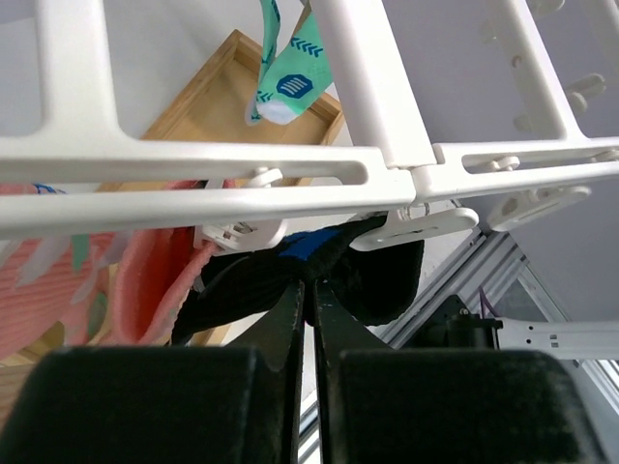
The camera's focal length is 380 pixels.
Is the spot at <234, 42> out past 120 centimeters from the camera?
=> no
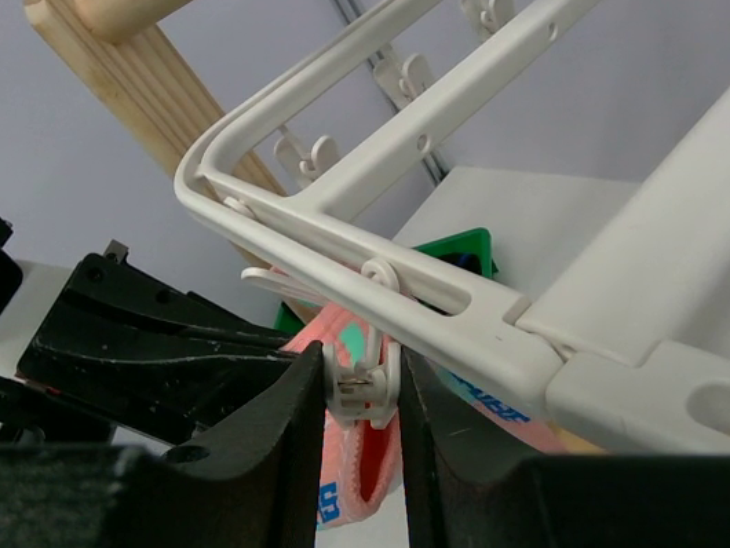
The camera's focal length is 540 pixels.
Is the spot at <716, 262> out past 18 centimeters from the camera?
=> no
